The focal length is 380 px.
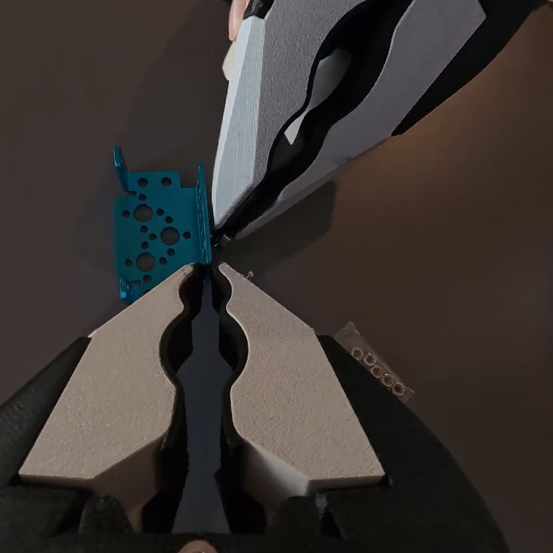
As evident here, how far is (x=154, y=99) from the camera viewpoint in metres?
0.170

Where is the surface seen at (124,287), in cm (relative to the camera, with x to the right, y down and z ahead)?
(-6.1, 0.5, 14.1)

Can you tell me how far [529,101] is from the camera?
22.4 cm

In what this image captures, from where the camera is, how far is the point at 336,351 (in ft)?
0.309

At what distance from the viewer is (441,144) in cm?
20.4

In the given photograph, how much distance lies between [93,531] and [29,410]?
1.19 inches

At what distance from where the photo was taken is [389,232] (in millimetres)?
185

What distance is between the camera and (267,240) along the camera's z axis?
0.552ft

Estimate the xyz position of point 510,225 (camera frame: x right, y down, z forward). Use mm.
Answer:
(105, -22, 203)

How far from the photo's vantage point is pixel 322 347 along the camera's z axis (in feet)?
0.310

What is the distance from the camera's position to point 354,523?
0.059 meters

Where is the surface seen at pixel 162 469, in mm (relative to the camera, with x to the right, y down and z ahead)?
(-22, 36, 67)

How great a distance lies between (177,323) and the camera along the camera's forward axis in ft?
0.319
